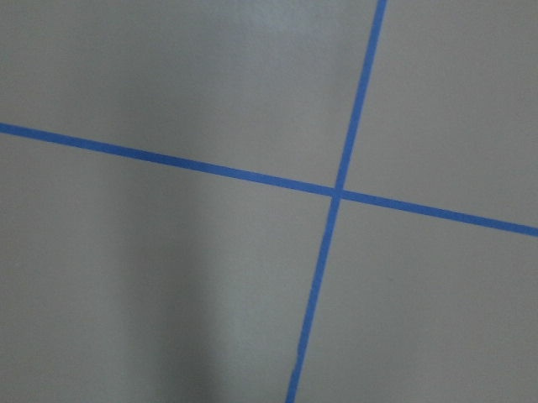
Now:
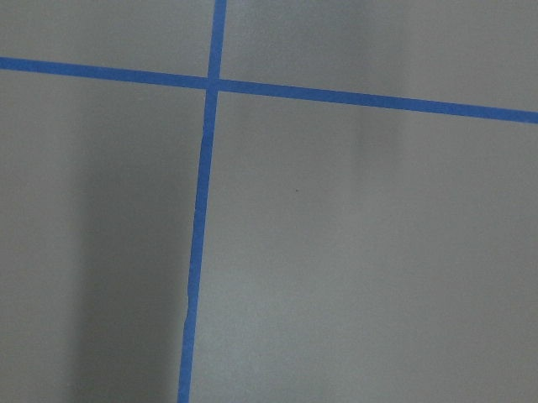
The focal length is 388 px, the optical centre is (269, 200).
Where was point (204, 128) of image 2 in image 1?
[326, 226]
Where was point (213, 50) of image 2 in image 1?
[340, 166]
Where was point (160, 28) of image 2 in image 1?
[301, 145]
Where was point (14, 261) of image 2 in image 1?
[166, 318]
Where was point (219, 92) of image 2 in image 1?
[341, 199]
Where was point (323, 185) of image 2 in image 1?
[411, 277]
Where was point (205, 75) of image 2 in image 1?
[332, 185]
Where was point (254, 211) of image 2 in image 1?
[357, 293]
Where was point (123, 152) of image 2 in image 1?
[261, 239]
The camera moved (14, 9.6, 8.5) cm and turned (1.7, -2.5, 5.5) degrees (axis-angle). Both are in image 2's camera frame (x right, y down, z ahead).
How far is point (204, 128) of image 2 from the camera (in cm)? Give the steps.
Match in image 1: (326, 226)
Lens distortion: small
With the camera's turn undone = (326, 226) rotated by (-1.7, 2.5, -5.5) degrees = (346, 231)
Disparity in x = 346 − 204 = 142 px
Pixels from centre = 346 − 269 = 77 px
Depth = (focal length × move right − pixels from centre × move ahead) / disparity = (388 × 14 − 77 × 8.5) / 142 = (5432 − 654.5) / 142 = 4777.5 / 142 = 33.6 cm
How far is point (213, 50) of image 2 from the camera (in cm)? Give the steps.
Match in image 1: (340, 166)
Lens distortion: small
With the camera's turn undone = (340, 166) rotated by (-1.7, 2.5, -5.5) degrees = (354, 170)
Disparity in x = 354 − 213 = 141 px
Pixels from centre = 354 − 269 = 85 px
Depth = (focal length × move right − pixels from centre × move ahead) / disparity = (388 × 14 − 85 × 8.5) / 141 = (5432 − 722.5) / 141 = 4709.5 / 141 = 33.4 cm
